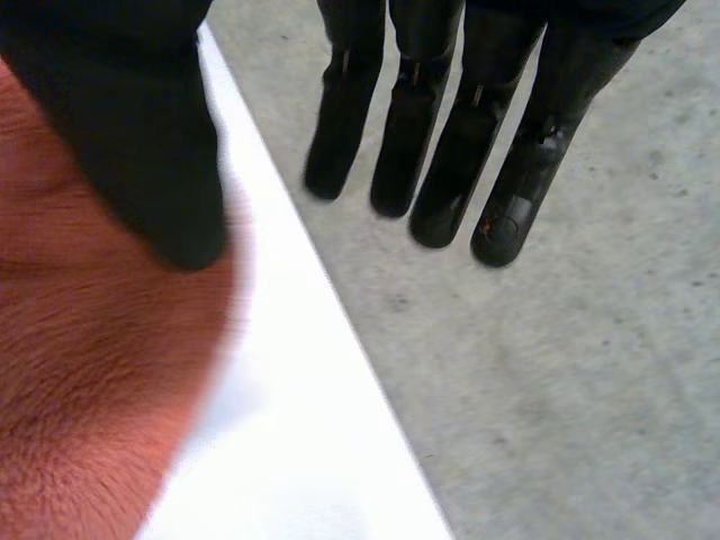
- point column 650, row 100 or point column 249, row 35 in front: Point column 650, row 100
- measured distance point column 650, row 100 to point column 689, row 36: 2.9 in
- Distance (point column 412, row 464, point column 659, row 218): 15.6 in
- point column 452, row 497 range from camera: 21.3 in
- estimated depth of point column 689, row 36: 18.4 in
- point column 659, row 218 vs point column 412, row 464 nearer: Point column 659, row 218
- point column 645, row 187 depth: 18.8 in
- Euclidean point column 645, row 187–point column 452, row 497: 16.6 in
